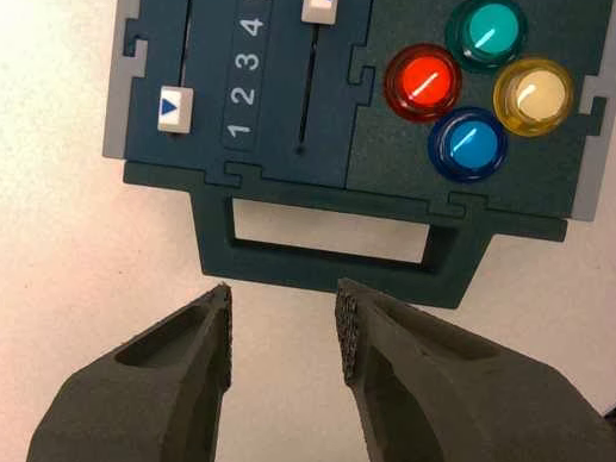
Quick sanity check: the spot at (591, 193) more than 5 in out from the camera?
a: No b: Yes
b
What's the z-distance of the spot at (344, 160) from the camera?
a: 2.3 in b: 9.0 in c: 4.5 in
b
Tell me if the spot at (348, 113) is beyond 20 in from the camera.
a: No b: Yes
a
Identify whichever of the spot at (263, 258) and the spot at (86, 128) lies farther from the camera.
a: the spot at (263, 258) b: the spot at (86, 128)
b
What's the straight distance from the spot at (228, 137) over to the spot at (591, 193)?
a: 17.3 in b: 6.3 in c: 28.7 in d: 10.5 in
b
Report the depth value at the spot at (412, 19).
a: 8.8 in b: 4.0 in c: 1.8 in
a
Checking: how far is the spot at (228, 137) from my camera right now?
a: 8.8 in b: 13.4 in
a
